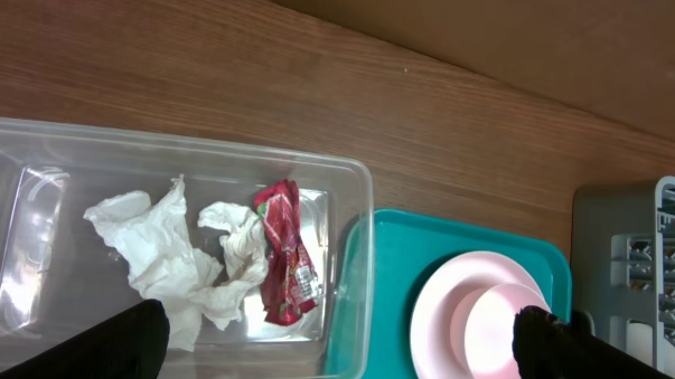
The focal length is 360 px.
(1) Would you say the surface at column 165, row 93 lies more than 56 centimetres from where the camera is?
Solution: no
